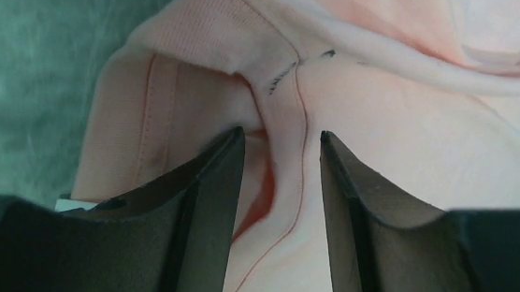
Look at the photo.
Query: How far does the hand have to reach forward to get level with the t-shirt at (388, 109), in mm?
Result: 42
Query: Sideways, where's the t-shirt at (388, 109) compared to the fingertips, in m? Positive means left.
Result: -0.058
